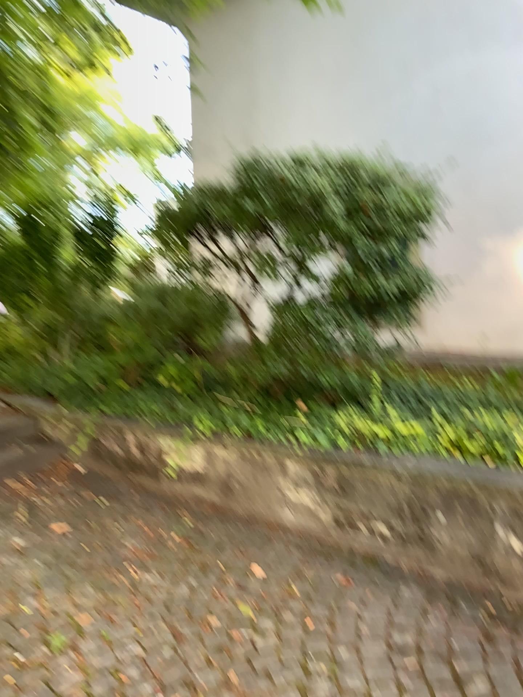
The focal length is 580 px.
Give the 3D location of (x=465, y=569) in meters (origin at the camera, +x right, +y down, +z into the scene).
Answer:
(0.83, 0.93, 2.35)

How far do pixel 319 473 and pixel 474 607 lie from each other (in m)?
0.90

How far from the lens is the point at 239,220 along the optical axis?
3277 mm

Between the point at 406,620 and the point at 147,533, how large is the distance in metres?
1.42

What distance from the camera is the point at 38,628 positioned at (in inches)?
86.3

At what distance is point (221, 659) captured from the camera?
6.56 ft

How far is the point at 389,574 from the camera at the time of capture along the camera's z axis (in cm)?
250

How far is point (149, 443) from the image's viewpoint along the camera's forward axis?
3.81 meters

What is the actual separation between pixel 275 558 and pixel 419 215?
181 cm

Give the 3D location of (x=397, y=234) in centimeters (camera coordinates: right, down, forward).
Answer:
(67, -52, 282)

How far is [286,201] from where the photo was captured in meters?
3.00

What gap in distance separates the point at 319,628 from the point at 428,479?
747 millimetres

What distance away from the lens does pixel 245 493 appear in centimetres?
319

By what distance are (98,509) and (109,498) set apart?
0.16 meters

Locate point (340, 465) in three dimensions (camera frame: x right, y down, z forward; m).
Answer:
(0.38, 0.60, 2.76)

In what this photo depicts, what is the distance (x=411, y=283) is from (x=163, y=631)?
190cm

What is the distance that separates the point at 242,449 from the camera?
3238 millimetres

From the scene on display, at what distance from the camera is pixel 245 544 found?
2863 mm
